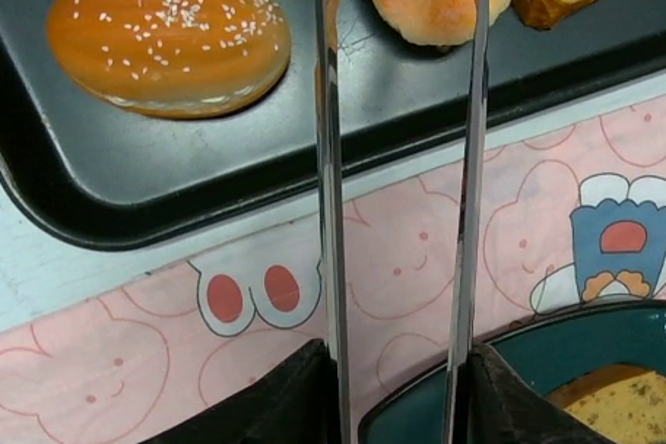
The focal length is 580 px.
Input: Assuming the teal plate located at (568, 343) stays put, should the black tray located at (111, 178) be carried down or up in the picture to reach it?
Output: Down.
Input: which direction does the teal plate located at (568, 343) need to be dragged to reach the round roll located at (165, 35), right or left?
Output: Left.
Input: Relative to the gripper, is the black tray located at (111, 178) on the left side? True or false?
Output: True.
